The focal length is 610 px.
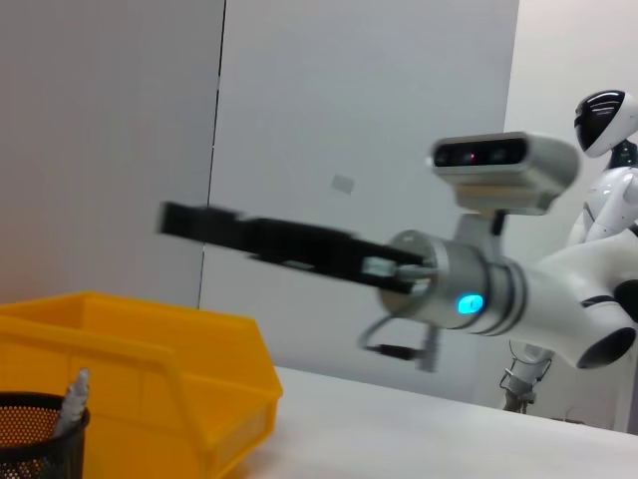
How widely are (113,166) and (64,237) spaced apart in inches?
4.00

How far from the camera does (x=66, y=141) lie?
586 millimetres

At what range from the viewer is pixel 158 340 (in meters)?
0.57

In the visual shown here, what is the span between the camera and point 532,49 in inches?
90.54

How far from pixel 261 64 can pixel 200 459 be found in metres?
0.58

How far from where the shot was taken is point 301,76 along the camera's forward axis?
2.739 ft

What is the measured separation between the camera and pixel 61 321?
0.56 metres

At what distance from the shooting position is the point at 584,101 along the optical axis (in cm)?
186.1

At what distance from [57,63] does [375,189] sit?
42.2 cm

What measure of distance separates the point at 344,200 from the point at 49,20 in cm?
42.4

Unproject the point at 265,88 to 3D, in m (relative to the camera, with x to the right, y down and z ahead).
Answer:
(-0.066, -0.214, 0.847)

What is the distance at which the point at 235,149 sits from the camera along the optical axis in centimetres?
86.3

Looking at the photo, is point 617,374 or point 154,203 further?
point 617,374

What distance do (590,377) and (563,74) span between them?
43.83 inches

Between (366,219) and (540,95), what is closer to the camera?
(366,219)

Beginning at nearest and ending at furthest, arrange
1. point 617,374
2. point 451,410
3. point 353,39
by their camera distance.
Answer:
point 451,410
point 353,39
point 617,374

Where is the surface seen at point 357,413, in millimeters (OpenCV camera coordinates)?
(50, 194, 687)

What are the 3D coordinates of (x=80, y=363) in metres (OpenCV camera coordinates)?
(-0.169, 0.089, 0.445)

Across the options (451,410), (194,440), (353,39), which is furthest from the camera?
(353,39)

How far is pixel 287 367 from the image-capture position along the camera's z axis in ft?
2.84

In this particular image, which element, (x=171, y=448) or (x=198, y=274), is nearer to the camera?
(x=171, y=448)

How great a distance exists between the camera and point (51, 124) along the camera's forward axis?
1.853 ft

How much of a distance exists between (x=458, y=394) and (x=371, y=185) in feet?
0.99
